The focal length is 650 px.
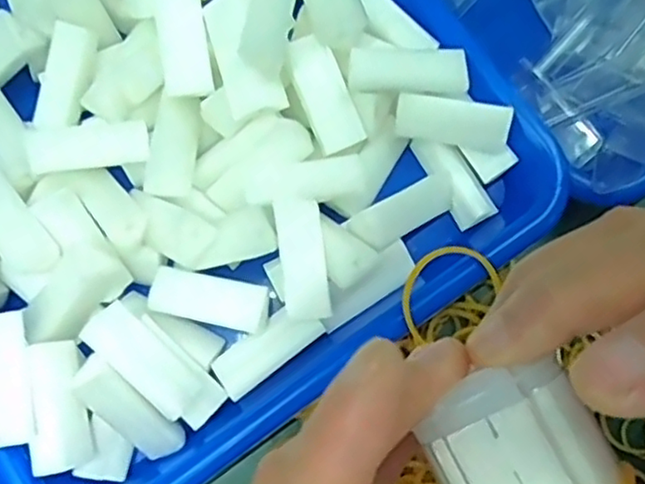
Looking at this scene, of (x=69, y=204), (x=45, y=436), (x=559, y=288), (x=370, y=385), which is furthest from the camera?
(x=69, y=204)

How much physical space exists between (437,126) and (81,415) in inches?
6.97

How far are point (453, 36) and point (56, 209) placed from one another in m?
0.176

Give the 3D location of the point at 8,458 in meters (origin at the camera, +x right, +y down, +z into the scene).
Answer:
(-0.112, 0.078, 0.233)

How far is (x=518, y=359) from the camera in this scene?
0.135 metres

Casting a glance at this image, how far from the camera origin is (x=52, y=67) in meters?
0.270

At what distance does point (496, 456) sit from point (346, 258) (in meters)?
0.118

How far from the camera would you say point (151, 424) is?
24.0 centimetres

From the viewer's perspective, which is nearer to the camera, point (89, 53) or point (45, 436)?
point (45, 436)

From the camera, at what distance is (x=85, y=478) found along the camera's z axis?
24.3 centimetres

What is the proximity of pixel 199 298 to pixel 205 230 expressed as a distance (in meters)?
0.028

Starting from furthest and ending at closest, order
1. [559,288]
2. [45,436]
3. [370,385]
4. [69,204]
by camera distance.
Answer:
[69,204], [45,436], [559,288], [370,385]

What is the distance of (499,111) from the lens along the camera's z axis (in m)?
0.255

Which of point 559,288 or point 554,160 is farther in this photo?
point 554,160

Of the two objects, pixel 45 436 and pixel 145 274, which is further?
pixel 145 274

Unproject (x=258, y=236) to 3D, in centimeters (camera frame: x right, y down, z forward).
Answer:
(-2.3, -0.2, 23.9)

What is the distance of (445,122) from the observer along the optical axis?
26.3 centimetres

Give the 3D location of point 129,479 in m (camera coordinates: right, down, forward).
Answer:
(-0.076, 0.093, 0.254)

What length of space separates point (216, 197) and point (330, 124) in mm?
56

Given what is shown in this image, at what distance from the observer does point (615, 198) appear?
263mm

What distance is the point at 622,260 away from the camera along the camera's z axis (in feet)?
0.416

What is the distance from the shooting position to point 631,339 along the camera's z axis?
0.102 metres
